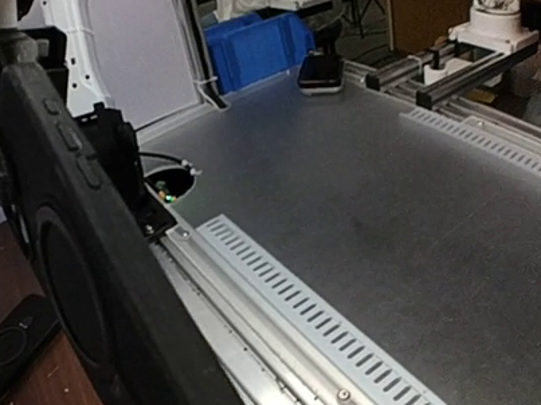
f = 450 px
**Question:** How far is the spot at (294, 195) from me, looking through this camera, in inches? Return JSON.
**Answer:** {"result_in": 21.9}

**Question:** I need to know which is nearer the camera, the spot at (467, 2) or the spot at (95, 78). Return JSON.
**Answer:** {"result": "spot at (95, 78)"}

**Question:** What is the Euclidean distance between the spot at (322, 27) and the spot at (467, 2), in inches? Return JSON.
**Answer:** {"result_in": 60.8}

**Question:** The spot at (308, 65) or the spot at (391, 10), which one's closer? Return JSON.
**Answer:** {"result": "spot at (308, 65)"}

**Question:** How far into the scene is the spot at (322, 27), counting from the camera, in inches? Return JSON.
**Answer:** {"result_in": 54.1}

